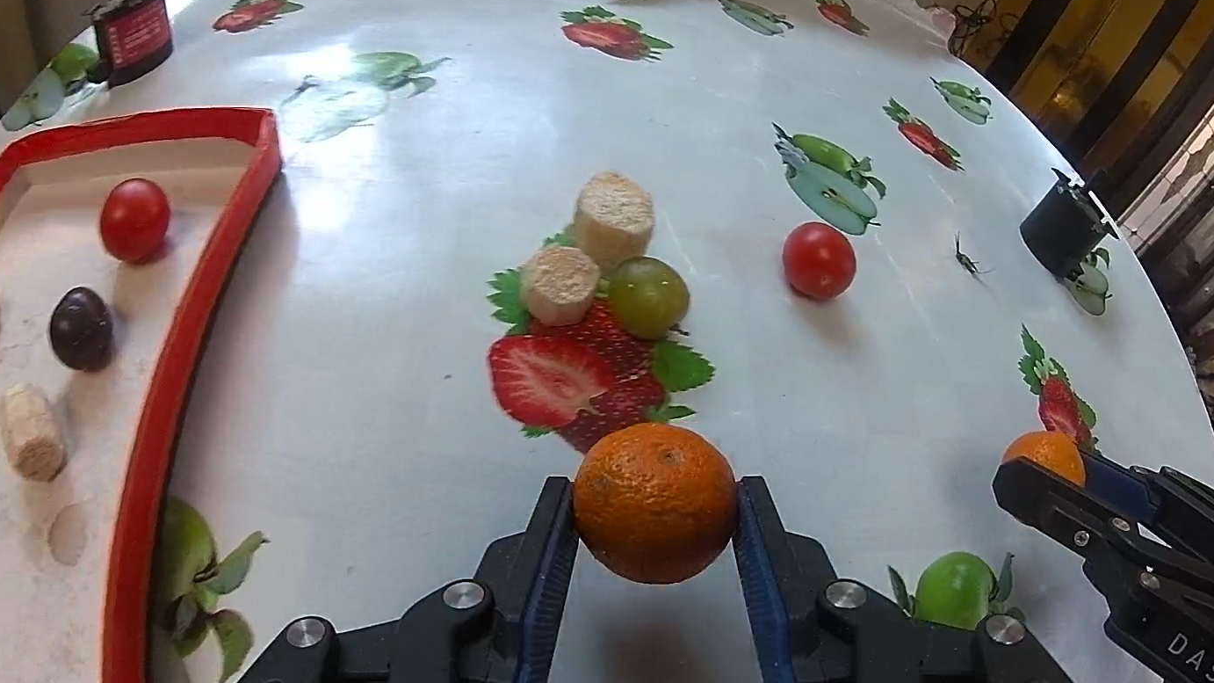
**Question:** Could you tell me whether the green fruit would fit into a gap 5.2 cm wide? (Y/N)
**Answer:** Y

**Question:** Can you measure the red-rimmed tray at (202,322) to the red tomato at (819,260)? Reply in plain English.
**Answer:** 22.2 cm or so.

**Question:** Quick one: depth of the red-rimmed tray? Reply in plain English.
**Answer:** 12.4 cm, roughly.

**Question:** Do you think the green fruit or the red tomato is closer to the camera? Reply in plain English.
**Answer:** The green fruit, it seems.

